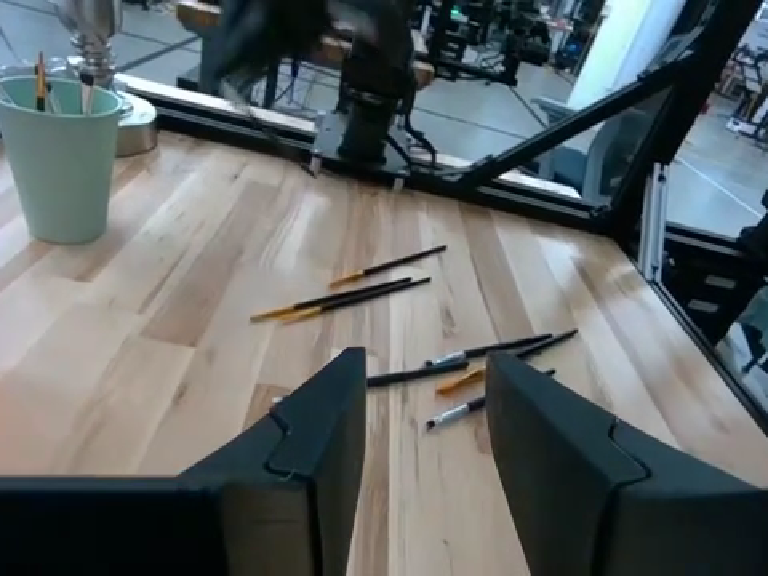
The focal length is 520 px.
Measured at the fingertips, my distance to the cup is 0.363 m.
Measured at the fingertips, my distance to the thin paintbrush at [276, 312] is 0.305 m.
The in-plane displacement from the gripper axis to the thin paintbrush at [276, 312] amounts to 0.092 m to the left and 0.094 m down.
